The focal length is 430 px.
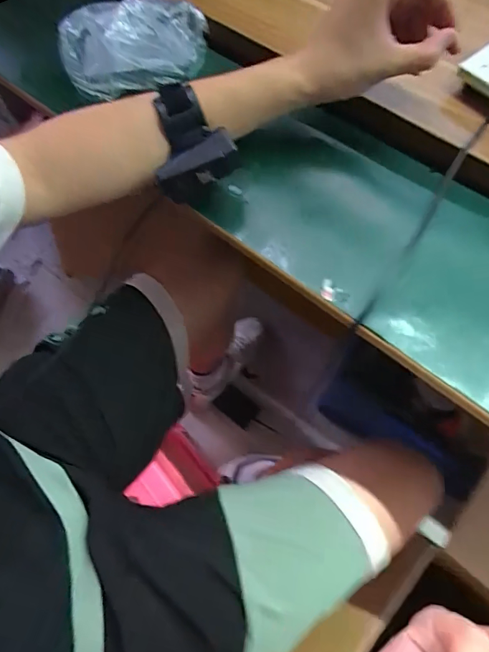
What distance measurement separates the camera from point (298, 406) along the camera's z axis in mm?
1032

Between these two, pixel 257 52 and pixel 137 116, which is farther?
pixel 257 52

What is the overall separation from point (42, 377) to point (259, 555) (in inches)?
11.43

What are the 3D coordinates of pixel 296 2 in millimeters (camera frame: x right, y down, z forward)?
(53, -332, 441)

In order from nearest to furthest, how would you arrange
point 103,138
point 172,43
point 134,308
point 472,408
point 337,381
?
point 472,408 → point 103,138 → point 172,43 → point 134,308 → point 337,381

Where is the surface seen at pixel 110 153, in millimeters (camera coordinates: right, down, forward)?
(-112, -144, 358)

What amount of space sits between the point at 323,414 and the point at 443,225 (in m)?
0.701

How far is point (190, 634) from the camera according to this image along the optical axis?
1.261ft

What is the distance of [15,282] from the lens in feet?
3.614

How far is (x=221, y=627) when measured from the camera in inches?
15.17

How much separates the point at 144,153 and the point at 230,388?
772 millimetres

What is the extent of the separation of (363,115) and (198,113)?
0.154m

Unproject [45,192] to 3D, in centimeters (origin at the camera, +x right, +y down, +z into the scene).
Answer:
(-16.8, -11.2, 35.9)

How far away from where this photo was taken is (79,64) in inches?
16.10

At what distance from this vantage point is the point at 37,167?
1.126 ft

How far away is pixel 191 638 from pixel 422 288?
0.370 metres

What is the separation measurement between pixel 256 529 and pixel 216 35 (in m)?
0.499

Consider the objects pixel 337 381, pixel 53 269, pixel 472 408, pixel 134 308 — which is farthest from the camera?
pixel 53 269

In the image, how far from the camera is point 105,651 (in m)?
0.379

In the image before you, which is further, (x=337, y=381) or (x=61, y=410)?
(x=337, y=381)

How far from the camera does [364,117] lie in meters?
0.392

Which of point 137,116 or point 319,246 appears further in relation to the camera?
point 319,246

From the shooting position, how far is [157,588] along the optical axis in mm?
402
